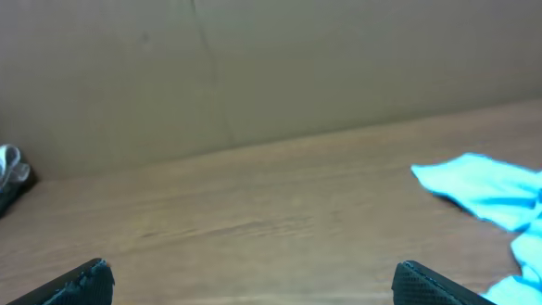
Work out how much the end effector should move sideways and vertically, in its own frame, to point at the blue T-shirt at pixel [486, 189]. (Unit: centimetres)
right: 27.5 centimetres, down: 10.0 centimetres
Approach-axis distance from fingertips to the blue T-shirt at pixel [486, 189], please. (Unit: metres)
0.237 metres
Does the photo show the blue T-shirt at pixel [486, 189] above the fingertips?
yes
